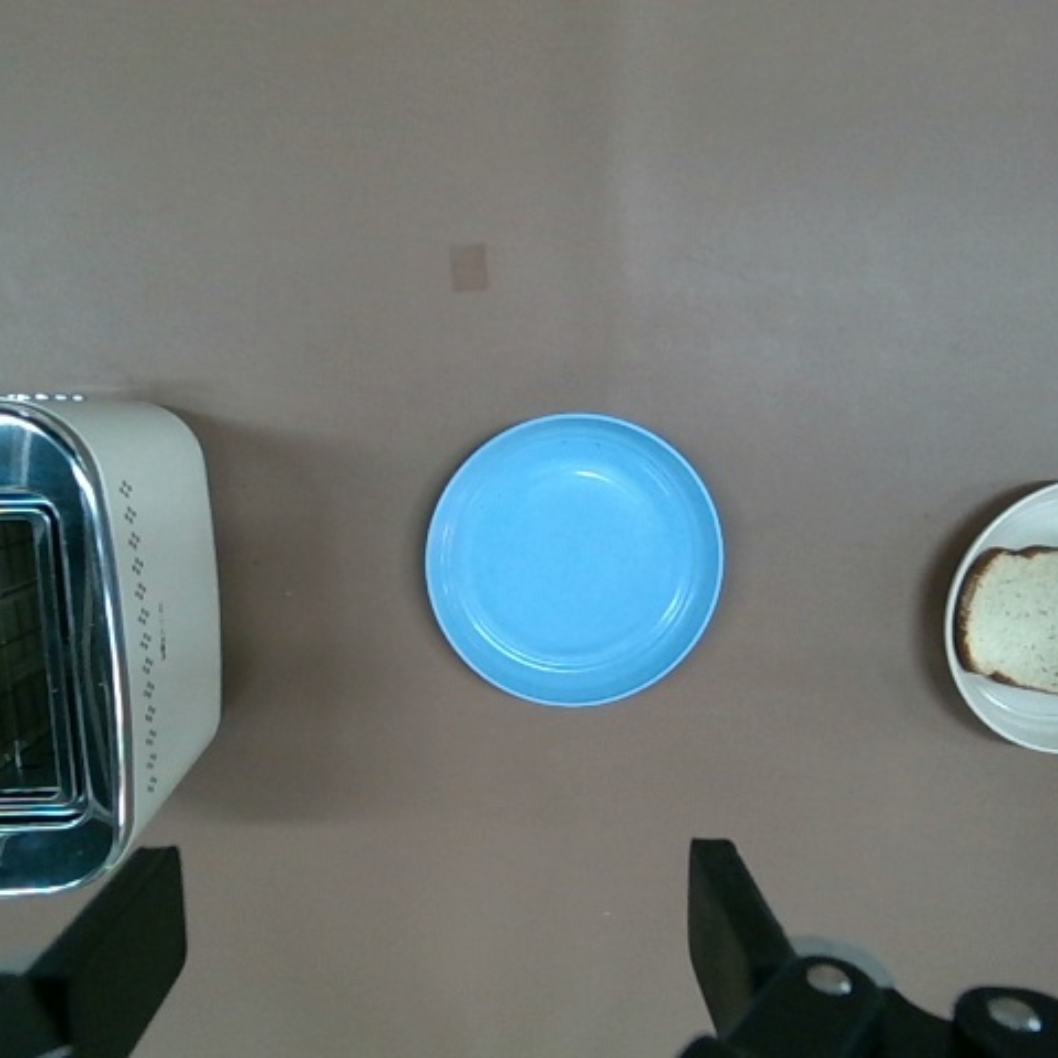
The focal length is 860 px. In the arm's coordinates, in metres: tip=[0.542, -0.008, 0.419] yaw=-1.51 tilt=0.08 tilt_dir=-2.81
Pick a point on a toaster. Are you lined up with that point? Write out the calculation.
Toaster: pixel (56, 508)
Where the gripper would land: (467, 527)
Error right in the picture ~ -0.187 m
Error up in the picture ~ 0.040 m
Picture right, in the arm's axes = (cos(yaw), sin(yaw)) = (cos(-1.51), sin(-1.51)) = (0.061, -0.998)
Picture up, in the arm's axes = (-sin(yaw), cos(yaw)) = (0.998, 0.061)
Move = error right * picture right + error up * picture up = -0.187 * (0.061, -0.998) + 0.040 * (0.998, 0.061) = (0.029, 0.189) m
New position = tip + move = (0.542, -0.008) + (0.029, 0.189) = (0.571, 0.181) m
Length of the move = sqrt(0.029**2 + 0.189**2) = 0.191 m
Lined up (within 0.02 m)? 0.191 >= 0.02, so no
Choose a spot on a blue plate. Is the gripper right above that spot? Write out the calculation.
Blue plate: pixel (574, 549)
Where the gripper would land: (467, 527)
Error right in the picture ~ 0.072 m
Error up in the picture ~ -0.018 m
Picture right, in the arm's axes = (cos(yaw), sin(yaw)) = (cos(-1.51), sin(-1.51)) = (0.061, -0.998)
Picture up, in the arm's axes = (-sin(yaw), cos(yaw)) = (0.998, 0.061)
Move = error right * picture right + error up * picture up = 0.072 * (0.061, -0.998) + (-0.018) * (0.998, 0.061) = (-0.014, -0.073) m
New position = tip + move = (0.542, -0.008) + (-0.014, -0.073) = (0.528, -0.081) m
Length of the move = sqrt((-0.014)**2 + (-0.073)**2) = 0.074 m
Lined up (within 0.02 m)? 0.074 >= 0.02, so no
